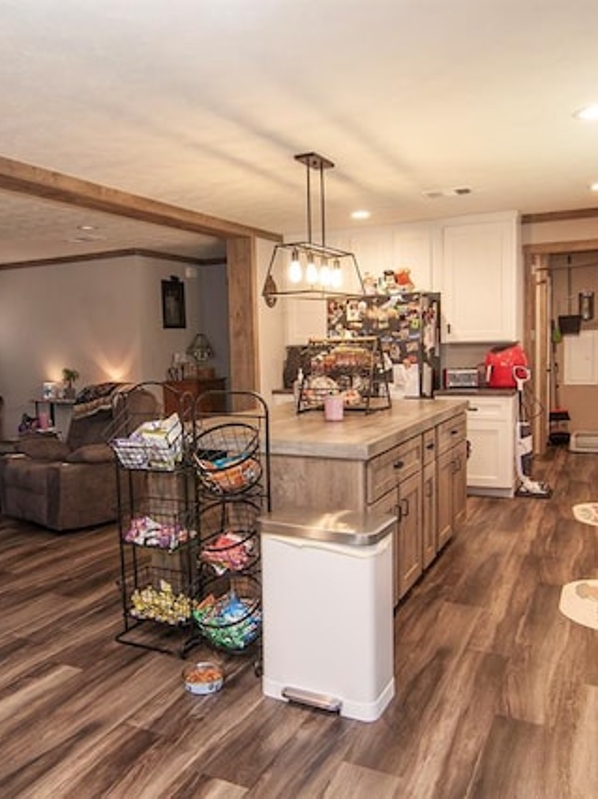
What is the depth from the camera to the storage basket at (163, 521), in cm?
313.7
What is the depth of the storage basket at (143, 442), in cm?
298.0
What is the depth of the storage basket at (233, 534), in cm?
312.7
